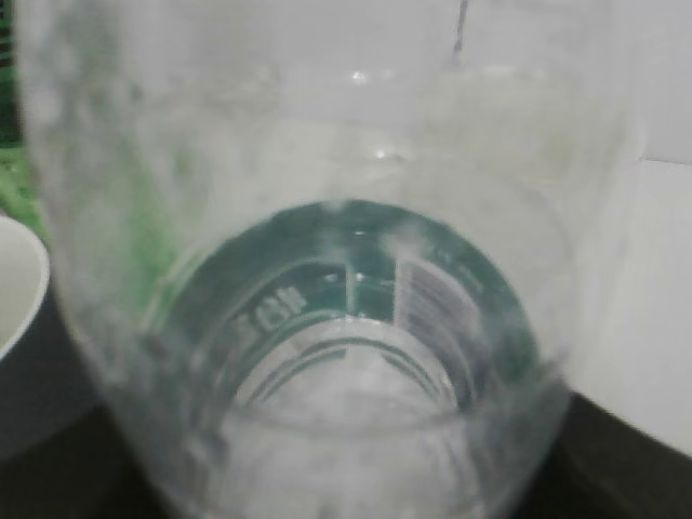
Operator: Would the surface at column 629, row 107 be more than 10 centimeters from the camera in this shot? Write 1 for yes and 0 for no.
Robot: 1
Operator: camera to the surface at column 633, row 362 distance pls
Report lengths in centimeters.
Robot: 21 centimeters.
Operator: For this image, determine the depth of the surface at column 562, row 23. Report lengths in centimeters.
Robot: 27 centimeters.
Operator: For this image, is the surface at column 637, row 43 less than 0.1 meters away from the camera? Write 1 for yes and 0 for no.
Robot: 0
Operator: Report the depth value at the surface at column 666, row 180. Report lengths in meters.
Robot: 0.29 meters.
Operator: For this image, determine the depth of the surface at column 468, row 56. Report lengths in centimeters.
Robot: 30 centimeters.
